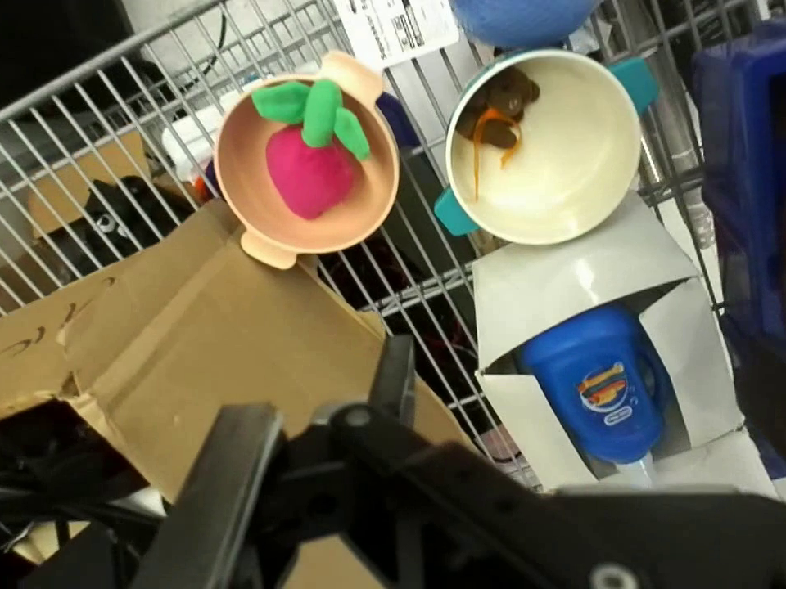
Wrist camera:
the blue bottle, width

Approx. 0.071m

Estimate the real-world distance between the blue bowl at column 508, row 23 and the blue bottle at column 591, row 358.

Approx. 0.200m

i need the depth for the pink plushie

Approx. 0.383m

